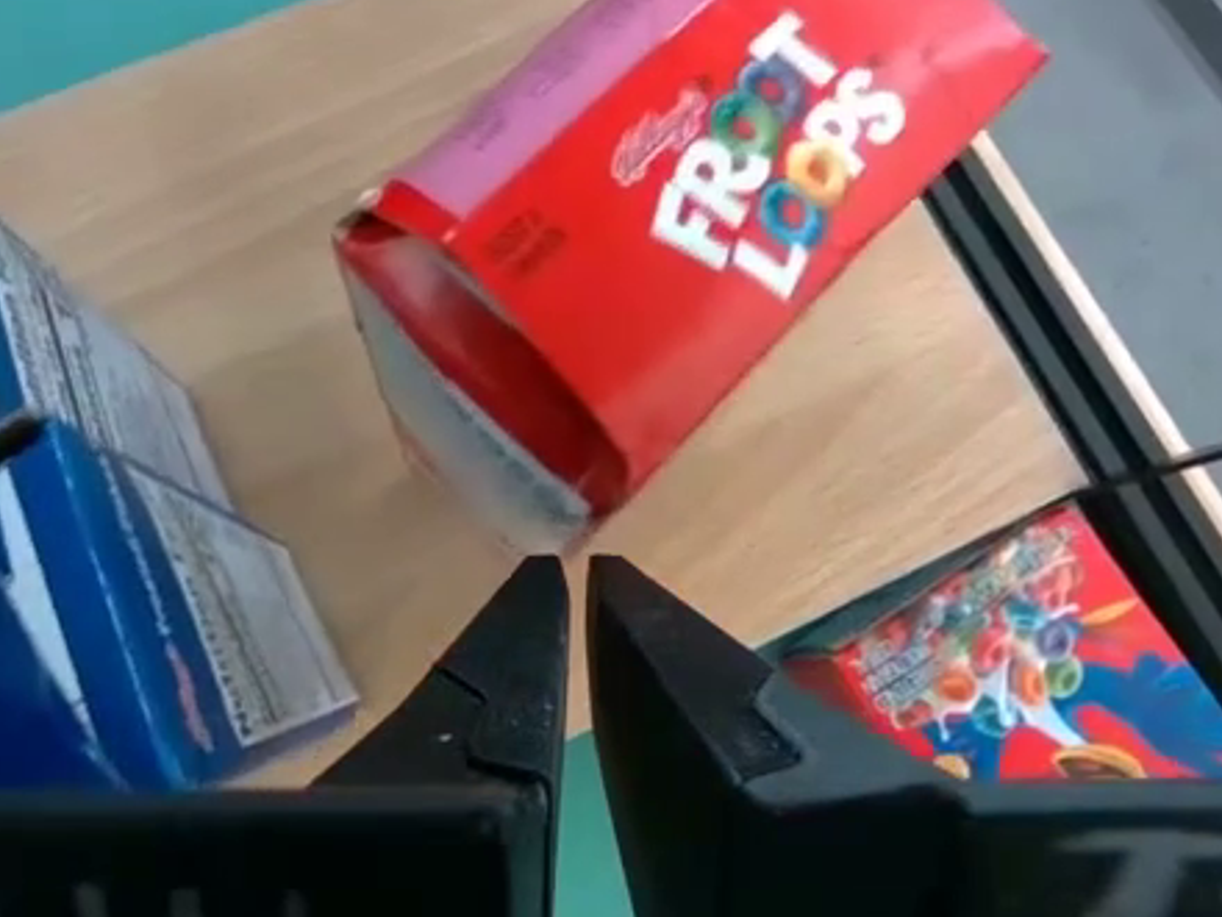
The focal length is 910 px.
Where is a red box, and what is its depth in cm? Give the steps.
Pixel: (762, 90)
Opposite edges: (531, 54), (797, 319)
Size in pixels = √((797 − 531)² + (319 − 54)²) = 375 px
Real size ≈ 3.9 cm
Distance from the camera = focal length × real size / size in pixels = 910 × 3.9 / 375 = 9.5 cm
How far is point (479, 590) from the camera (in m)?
0.204
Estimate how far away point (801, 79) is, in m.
0.092
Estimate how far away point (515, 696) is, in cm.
7.1
